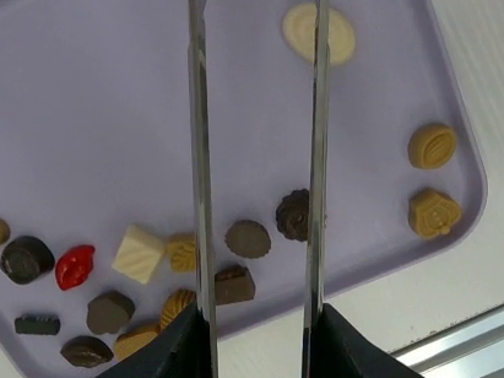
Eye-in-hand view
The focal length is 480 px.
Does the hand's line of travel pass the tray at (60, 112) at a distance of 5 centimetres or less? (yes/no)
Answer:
No.
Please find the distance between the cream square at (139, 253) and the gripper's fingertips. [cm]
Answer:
Around 14.4 centimetres.
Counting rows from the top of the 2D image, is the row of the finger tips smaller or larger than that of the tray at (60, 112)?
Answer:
Larger.
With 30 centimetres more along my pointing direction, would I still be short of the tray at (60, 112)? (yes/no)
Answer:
No.
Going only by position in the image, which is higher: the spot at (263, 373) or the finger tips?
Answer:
The finger tips.
